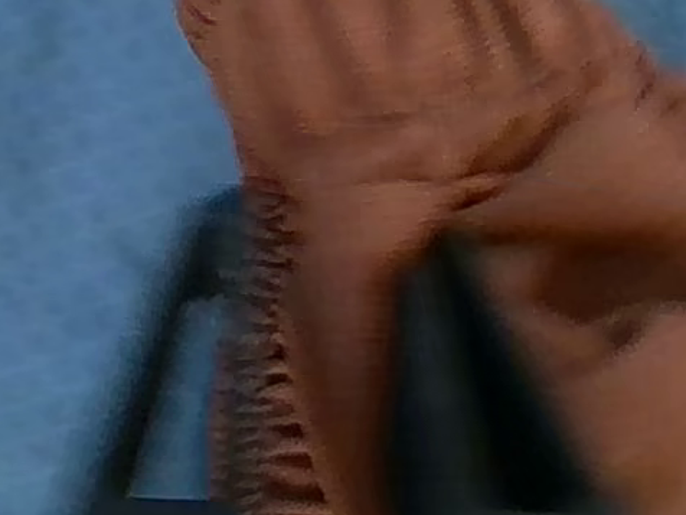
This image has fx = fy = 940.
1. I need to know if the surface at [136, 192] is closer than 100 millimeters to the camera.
no
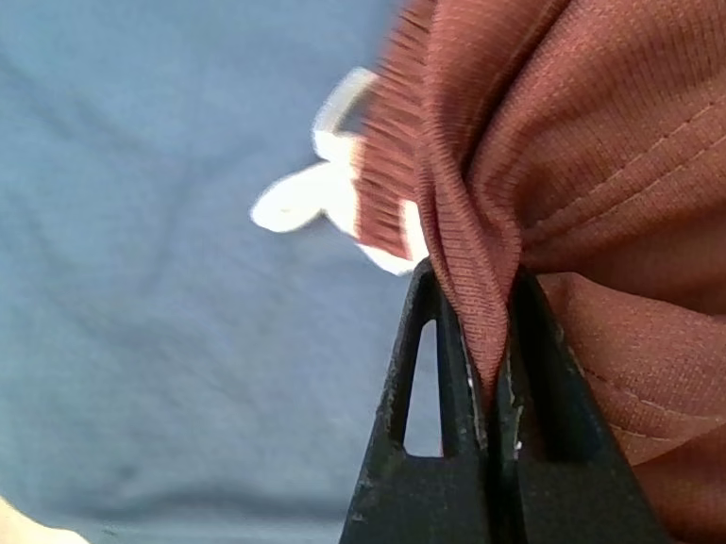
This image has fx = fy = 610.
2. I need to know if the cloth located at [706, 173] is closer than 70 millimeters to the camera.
no
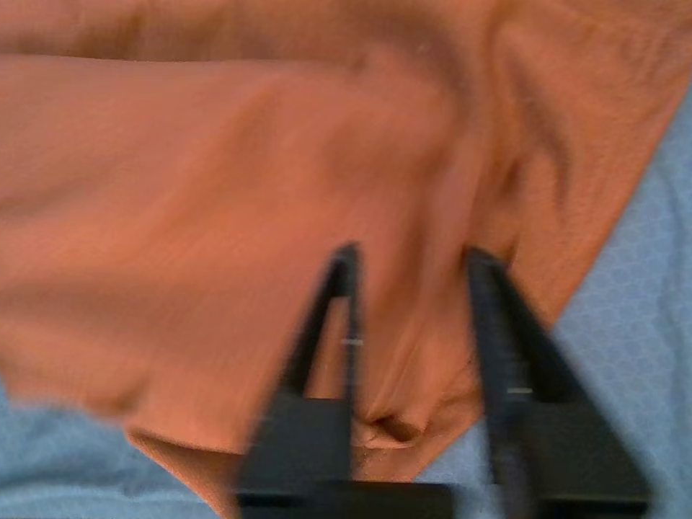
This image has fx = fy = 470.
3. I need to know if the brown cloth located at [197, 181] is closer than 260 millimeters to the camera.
yes
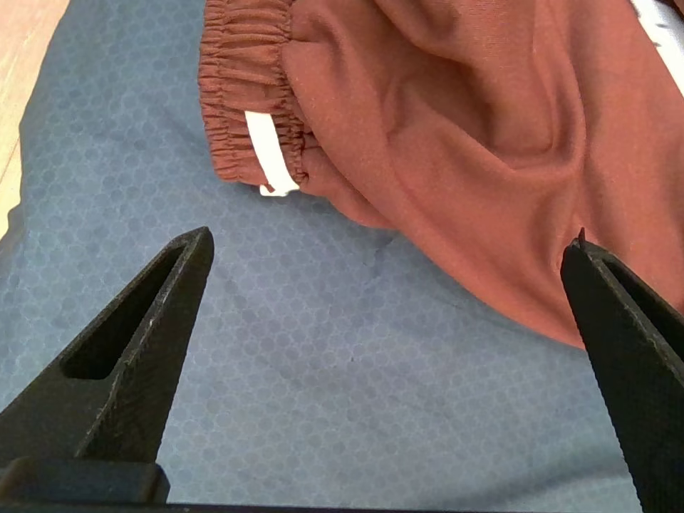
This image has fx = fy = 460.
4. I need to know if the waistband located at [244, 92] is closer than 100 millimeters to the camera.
no
